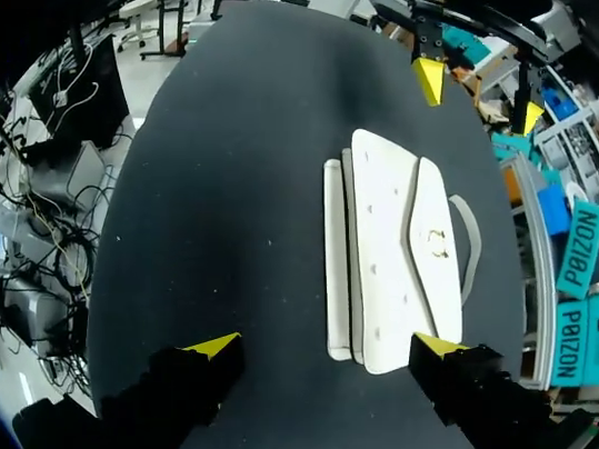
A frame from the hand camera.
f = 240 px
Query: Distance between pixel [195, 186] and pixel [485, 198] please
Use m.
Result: 0.465 metres
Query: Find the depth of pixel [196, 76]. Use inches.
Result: About 9.4 inches from the camera.
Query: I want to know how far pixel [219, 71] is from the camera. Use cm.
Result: Pixel [219, 71] sits about 25.1 centimetres away.
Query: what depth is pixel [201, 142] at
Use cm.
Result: It's roughly 21.2 centimetres from the lens.
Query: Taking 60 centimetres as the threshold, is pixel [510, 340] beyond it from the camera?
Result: No.
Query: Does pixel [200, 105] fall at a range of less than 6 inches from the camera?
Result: No.
